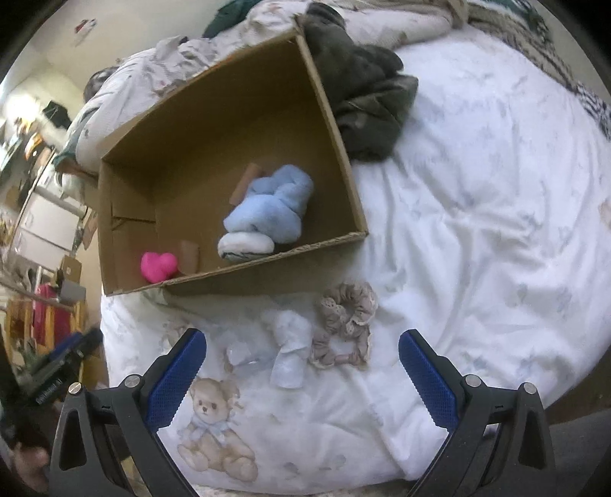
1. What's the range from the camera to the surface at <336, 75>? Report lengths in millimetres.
199
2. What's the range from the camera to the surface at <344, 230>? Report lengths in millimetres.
217
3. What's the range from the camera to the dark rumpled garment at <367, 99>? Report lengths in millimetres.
195
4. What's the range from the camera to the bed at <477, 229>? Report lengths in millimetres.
171
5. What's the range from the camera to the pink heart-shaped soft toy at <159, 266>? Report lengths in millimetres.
257
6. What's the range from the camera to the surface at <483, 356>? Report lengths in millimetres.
146
